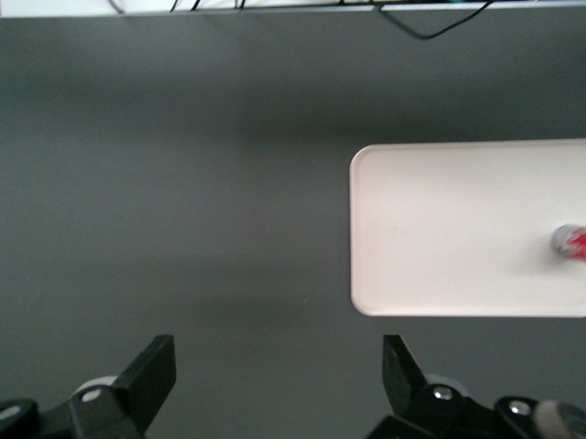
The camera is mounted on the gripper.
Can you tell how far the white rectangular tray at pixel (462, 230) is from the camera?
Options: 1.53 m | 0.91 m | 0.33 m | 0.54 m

0.54 m

